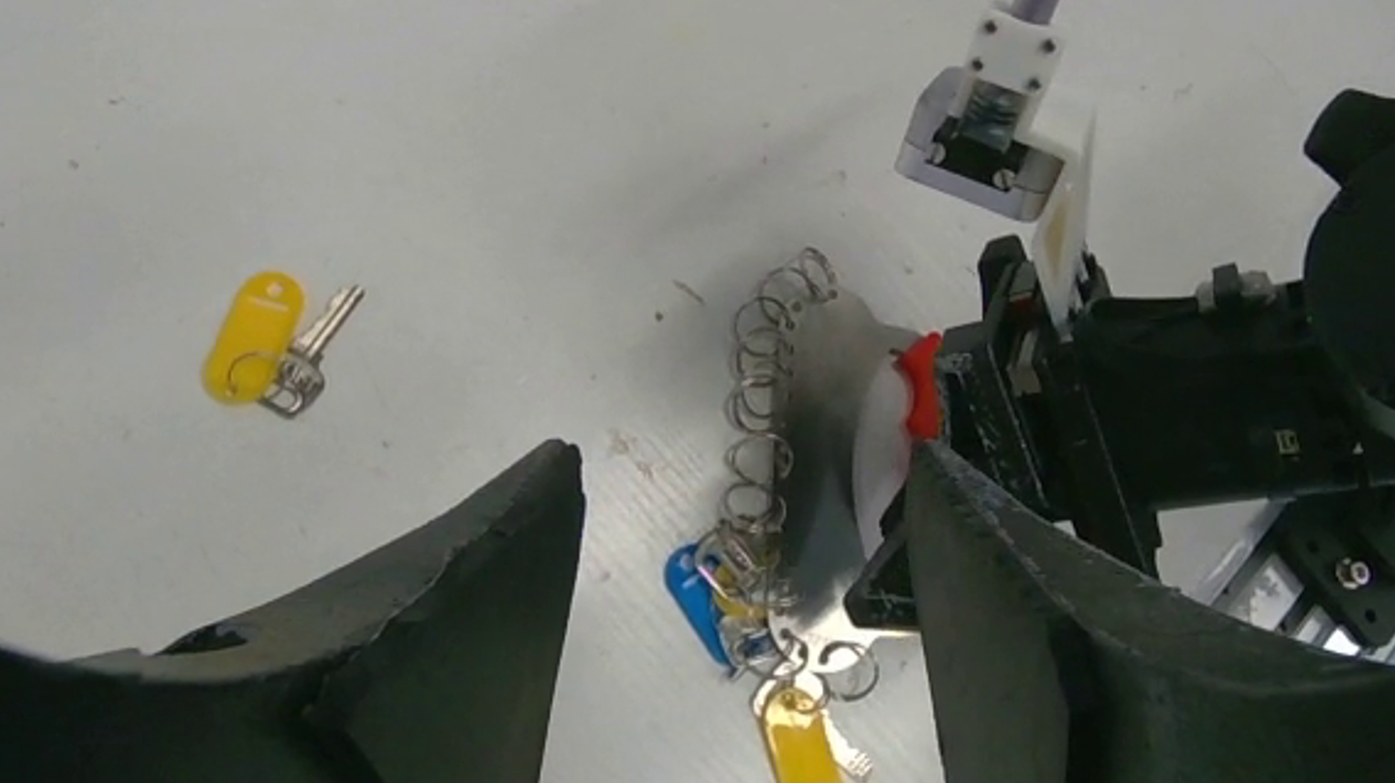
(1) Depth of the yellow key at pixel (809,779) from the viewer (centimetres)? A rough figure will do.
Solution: 34 centimetres.
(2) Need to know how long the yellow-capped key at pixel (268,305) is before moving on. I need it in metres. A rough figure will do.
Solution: 0.05 metres.
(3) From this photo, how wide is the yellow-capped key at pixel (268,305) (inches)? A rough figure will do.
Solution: 1 inch.
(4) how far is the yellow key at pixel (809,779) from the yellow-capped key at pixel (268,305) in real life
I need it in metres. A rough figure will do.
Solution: 0.25 metres.
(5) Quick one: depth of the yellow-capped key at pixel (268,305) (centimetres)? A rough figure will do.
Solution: 33 centimetres.
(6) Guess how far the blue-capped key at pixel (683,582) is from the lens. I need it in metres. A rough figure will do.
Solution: 0.35 metres.
